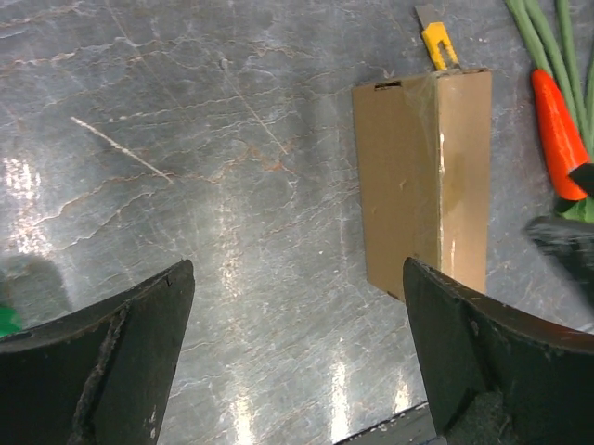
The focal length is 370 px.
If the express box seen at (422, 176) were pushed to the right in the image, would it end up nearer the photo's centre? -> no
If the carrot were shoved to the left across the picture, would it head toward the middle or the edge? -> the middle
